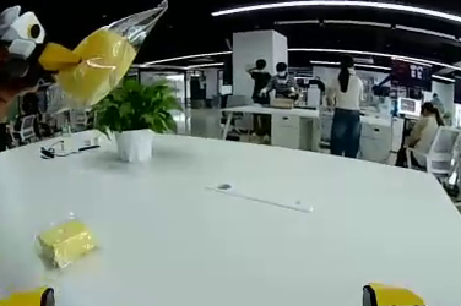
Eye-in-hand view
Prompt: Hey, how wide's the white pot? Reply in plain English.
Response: About 132mm, judging by the image.

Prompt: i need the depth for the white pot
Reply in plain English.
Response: The depth is 954mm.

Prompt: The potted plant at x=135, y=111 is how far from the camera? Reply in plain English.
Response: About 898mm from the camera.

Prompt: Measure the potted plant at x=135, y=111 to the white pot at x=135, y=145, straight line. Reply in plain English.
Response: About 129mm.

